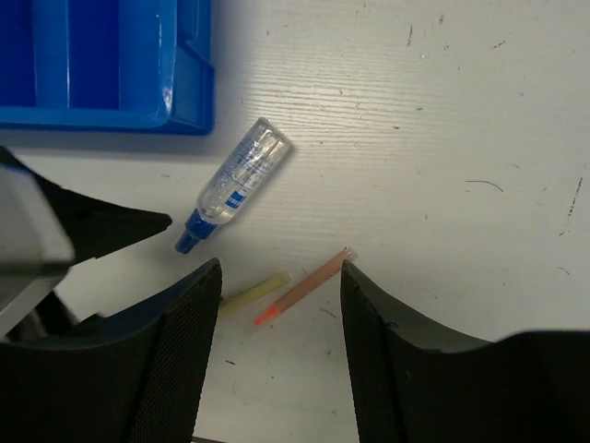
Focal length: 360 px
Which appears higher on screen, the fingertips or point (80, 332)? the fingertips
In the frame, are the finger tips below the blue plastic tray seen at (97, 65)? yes
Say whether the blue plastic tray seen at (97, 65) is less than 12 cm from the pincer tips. no
